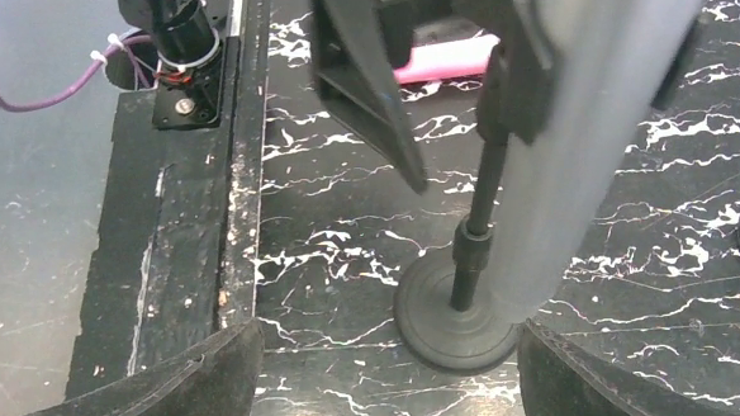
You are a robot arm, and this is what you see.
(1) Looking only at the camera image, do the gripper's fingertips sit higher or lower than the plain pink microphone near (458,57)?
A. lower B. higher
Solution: A
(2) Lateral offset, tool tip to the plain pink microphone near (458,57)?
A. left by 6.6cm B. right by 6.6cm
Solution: B
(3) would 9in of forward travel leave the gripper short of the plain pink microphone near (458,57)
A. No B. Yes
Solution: B
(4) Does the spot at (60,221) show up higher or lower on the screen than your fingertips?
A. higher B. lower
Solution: A
